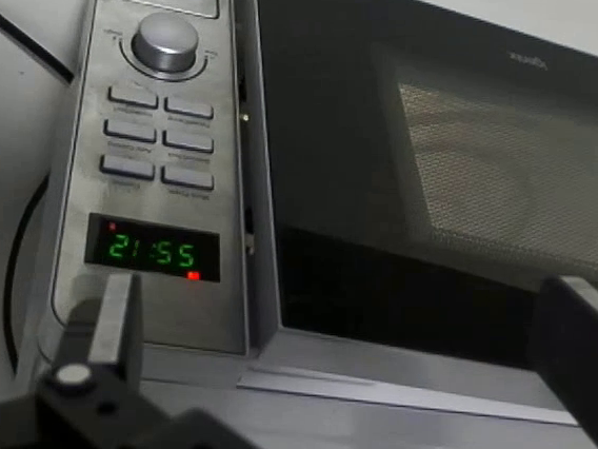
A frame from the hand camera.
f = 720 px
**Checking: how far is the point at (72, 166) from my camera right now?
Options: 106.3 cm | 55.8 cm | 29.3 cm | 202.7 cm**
29.3 cm

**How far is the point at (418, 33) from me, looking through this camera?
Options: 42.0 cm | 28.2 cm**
42.0 cm

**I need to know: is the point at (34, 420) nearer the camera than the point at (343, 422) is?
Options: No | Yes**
Yes

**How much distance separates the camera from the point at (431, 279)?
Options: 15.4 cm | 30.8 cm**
30.8 cm

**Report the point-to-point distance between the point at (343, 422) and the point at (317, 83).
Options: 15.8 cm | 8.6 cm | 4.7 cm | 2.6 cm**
15.8 cm

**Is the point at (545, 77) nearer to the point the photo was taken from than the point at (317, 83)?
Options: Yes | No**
No

